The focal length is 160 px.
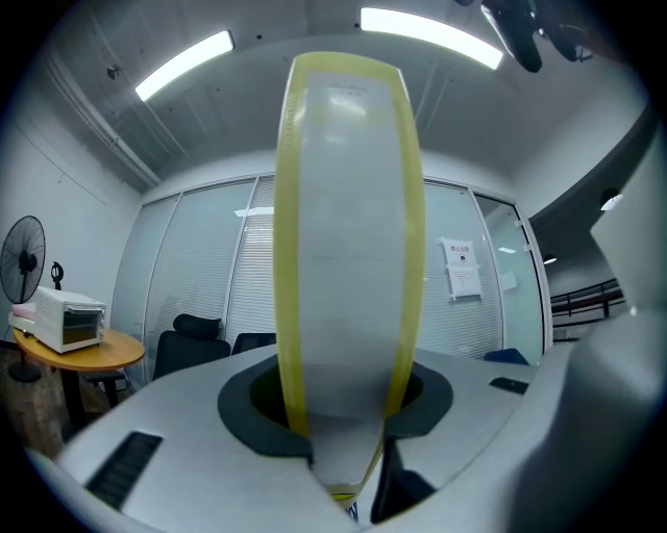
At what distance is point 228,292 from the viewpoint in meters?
0.994

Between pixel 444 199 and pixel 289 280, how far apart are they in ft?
5.745

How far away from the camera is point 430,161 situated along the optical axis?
4.560ft

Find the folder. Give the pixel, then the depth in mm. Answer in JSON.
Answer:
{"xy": [348, 239], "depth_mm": 57}

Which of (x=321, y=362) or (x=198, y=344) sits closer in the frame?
(x=321, y=362)

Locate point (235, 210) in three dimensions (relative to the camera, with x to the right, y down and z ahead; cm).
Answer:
(-86.6, -48.1, 124.0)

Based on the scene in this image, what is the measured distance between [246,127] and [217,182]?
42.87 inches

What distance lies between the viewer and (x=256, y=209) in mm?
1221

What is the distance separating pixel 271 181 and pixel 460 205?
1.841 m

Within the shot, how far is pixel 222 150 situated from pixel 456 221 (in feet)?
9.251

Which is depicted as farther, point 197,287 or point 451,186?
point 451,186

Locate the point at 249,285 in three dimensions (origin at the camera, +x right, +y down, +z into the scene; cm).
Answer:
(-57.0, 14.9, 101.3)

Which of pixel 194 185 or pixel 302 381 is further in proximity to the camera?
pixel 194 185

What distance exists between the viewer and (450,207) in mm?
1231

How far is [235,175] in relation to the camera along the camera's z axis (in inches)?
54.54

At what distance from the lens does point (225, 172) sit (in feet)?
4.638

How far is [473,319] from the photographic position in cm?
91.2

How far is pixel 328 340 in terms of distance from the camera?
0.060m
